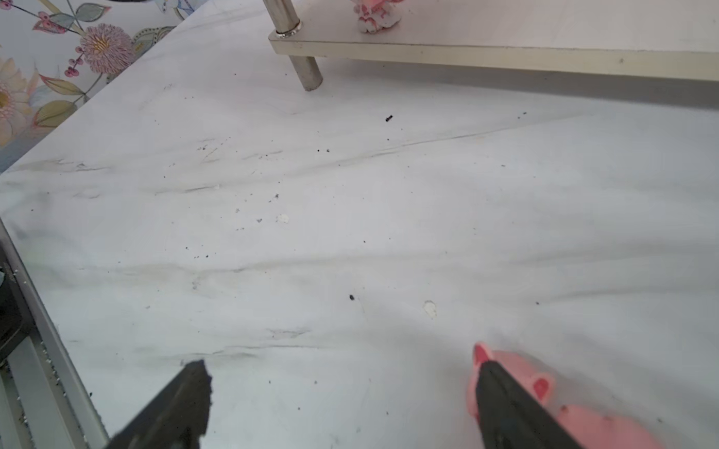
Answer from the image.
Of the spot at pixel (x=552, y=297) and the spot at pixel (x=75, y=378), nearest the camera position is the spot at pixel (x=552, y=297).
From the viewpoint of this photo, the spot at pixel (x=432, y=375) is 203 mm away.
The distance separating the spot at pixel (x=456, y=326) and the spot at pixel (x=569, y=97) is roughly 190 mm.
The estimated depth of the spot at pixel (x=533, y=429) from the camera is 76 mm.
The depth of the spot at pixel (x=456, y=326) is 212 mm.
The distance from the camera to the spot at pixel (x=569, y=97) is 268 mm.
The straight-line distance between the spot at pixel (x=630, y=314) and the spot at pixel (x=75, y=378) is 372 mm.
